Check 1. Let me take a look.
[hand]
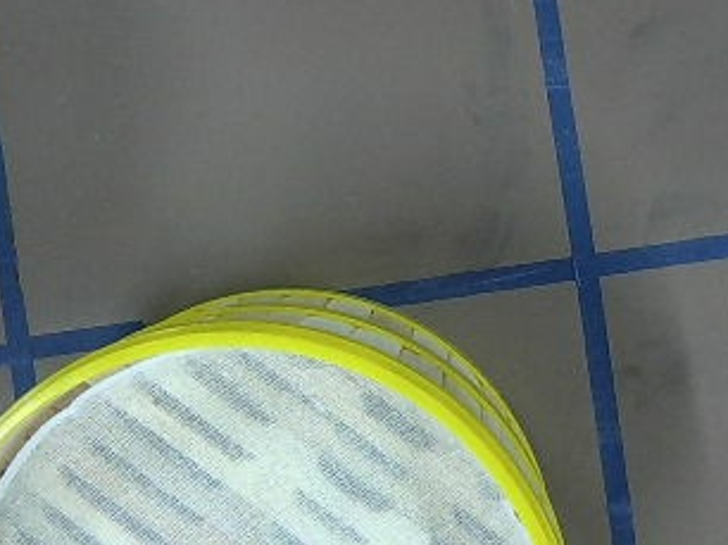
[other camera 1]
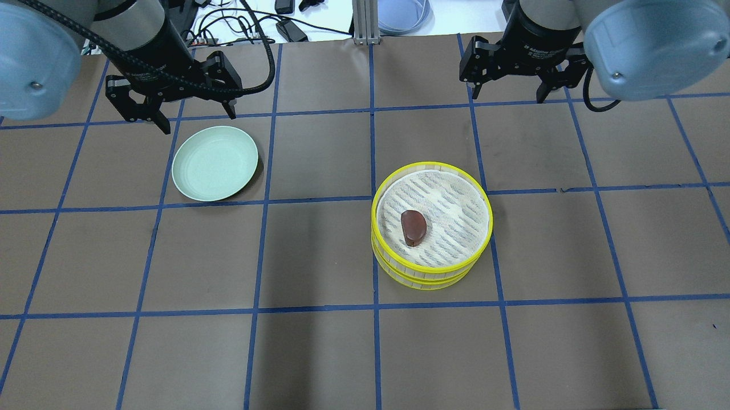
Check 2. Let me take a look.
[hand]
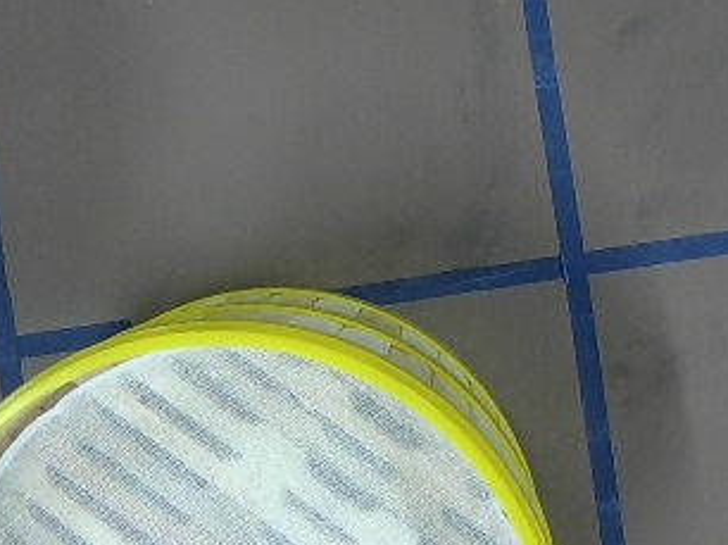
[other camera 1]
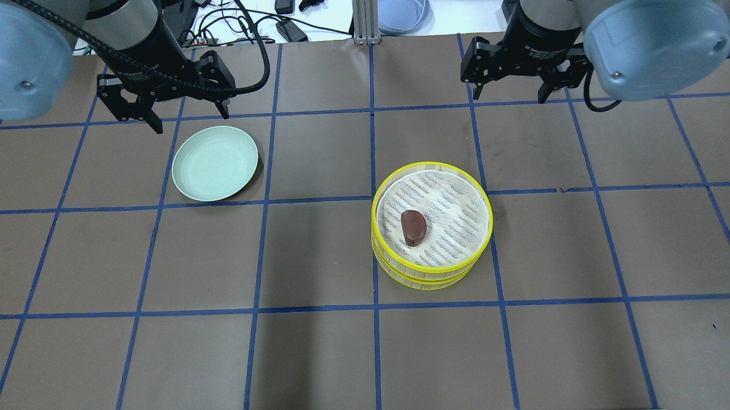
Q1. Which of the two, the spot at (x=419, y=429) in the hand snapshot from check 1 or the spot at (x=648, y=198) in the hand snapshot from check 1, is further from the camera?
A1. spot at (x=648, y=198) in the hand snapshot from check 1

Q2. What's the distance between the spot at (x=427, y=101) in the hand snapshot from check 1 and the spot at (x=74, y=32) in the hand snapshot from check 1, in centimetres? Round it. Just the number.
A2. 15

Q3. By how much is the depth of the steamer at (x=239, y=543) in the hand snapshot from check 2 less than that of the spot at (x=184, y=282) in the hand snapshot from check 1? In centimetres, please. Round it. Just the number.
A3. 8

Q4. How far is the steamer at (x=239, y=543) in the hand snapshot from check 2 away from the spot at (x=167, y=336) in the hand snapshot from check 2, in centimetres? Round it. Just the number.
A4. 9

